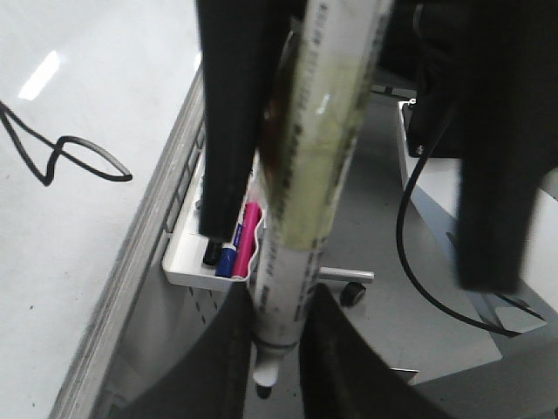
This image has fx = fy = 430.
Query: How far does the camera sit from pixel (x=91, y=346)? No need to be exact.
Result: 222 millimeters
Query: Which sits closer to the camera, pixel (x=85, y=257) or pixel (x=98, y=37), in this frame?
Result: Pixel (x=85, y=257)
Query: Camera distance of pixel (x=513, y=89)? No need to be exact.
Result: 79 millimeters
